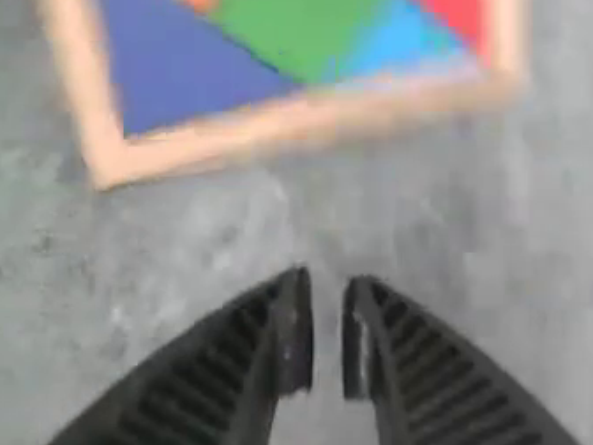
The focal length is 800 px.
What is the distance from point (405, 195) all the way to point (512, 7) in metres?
0.065

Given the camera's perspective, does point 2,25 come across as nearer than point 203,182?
Yes

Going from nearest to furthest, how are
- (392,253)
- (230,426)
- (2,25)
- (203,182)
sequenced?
(230,426)
(2,25)
(203,182)
(392,253)

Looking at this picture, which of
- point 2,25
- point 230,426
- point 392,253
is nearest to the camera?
point 230,426

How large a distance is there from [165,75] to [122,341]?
0.078m

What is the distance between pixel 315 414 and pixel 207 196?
0.081 metres

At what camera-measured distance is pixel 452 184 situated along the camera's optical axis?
0.251 m

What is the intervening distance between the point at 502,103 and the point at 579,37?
3.4 centimetres

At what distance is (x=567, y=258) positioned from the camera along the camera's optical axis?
0.273m

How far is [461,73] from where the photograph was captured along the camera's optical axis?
0.234m

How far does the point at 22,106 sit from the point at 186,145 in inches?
1.63

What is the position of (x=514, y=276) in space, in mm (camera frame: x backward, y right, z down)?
(-269, 74, 18)

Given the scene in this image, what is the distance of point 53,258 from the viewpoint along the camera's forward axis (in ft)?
0.723

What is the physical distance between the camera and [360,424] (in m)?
0.266

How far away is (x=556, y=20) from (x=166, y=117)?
126 millimetres

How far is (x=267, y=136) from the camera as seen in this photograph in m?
0.223

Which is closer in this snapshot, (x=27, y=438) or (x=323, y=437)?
(x=27, y=438)

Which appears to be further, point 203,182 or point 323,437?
point 323,437

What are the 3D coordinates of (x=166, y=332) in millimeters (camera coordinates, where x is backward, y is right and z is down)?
(-237, -37, 31)

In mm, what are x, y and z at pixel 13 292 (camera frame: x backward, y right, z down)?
(-220, -74, 18)

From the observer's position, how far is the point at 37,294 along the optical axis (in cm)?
22.2

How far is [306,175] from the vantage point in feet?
0.771

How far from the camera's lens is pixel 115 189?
220 mm
